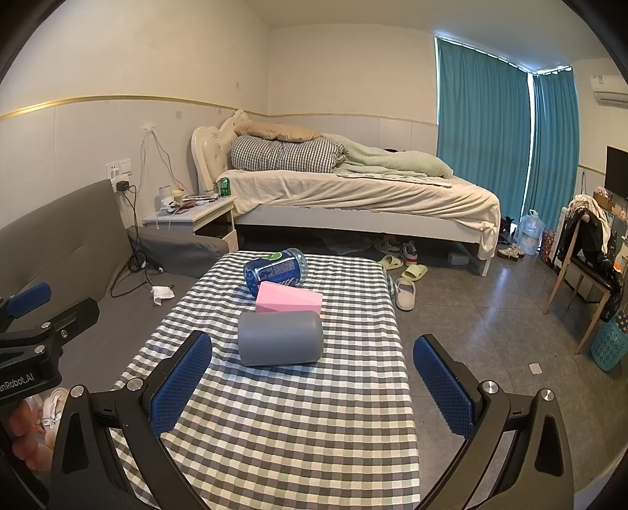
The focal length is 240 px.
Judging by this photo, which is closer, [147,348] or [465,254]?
[147,348]

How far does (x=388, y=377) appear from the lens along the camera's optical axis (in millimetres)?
277

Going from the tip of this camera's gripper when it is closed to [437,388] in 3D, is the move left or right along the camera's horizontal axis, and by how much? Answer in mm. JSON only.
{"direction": "right", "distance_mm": 50}

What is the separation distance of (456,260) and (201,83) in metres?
2.340

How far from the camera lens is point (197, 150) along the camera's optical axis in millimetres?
1344

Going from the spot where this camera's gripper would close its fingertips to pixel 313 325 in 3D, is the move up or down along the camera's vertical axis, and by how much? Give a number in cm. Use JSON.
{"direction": "down", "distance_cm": 3.7}

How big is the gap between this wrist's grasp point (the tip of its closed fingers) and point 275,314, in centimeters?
17.6

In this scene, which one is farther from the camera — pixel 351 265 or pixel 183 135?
pixel 183 135

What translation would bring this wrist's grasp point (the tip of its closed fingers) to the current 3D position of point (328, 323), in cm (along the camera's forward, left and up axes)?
(24.7, -2.2, -5.8)

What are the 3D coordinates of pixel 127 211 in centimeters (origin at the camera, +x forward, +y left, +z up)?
(95.2, 95.7, 26.9)

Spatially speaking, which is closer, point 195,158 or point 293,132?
point 195,158

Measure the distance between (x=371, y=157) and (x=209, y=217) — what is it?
1339 mm

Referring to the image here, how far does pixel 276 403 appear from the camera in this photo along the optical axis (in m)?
0.245

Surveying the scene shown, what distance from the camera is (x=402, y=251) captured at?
164.2 centimetres

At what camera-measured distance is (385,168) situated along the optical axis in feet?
5.780

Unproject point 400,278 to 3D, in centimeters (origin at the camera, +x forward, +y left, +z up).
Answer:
(139.0, -51.8, -9.1)

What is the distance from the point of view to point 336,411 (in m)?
0.236

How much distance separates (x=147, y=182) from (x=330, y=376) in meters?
1.377

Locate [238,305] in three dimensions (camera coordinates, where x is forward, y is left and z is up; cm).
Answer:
(41.3, 13.4, -7.4)

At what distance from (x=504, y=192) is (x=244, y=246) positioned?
10.749 ft

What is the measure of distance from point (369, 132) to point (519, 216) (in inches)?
96.54

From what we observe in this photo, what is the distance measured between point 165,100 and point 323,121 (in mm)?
1917

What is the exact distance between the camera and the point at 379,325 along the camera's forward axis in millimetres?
367

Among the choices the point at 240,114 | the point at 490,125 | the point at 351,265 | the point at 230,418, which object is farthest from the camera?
the point at 490,125

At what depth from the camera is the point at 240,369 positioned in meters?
0.286

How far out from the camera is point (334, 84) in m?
2.270

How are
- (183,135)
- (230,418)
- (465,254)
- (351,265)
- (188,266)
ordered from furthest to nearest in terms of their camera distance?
(465,254) → (183,135) → (188,266) → (351,265) → (230,418)
